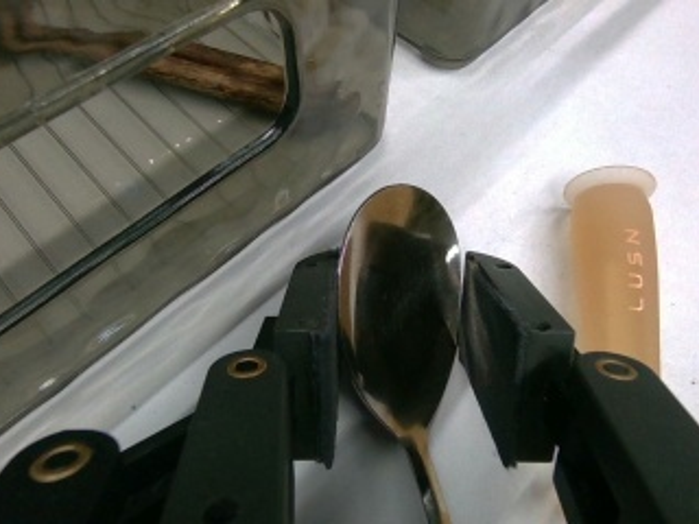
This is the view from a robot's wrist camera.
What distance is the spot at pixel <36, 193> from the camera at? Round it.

13 cm

